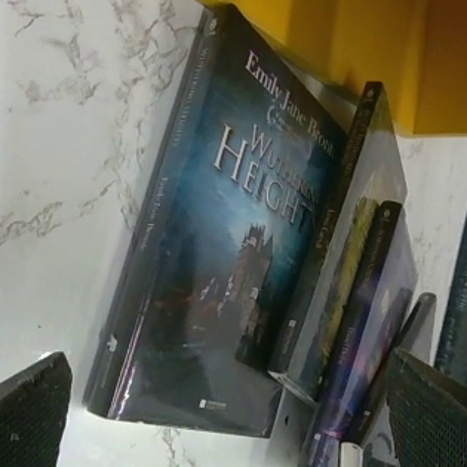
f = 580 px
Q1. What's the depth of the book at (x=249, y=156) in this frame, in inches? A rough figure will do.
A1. The depth is 13 inches.

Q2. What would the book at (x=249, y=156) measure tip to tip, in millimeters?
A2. Around 213 millimeters long.

